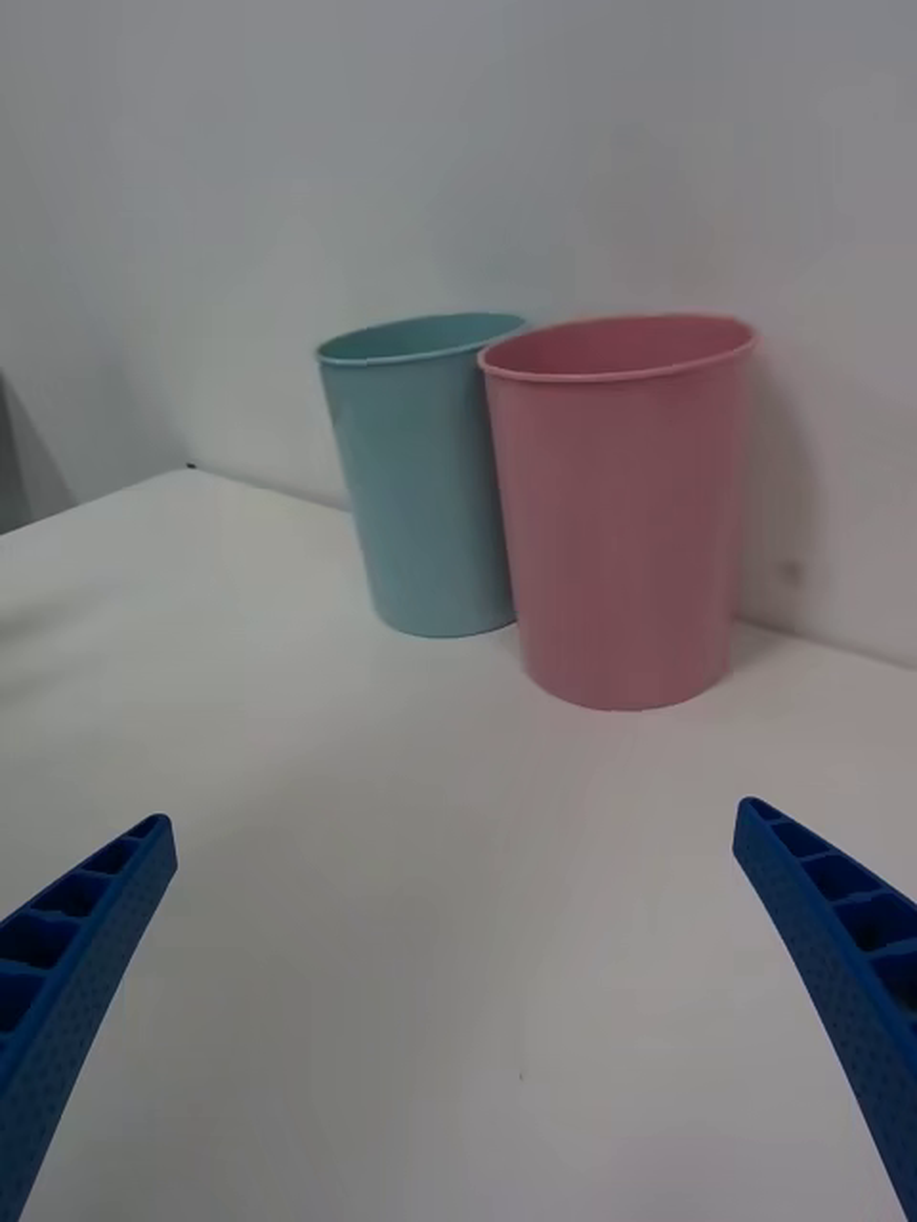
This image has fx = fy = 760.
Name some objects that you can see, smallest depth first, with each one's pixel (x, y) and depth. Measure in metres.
- pink plastic bin: [619, 442]; 0.409 m
- light blue plastic bin: [405, 398]; 0.507 m

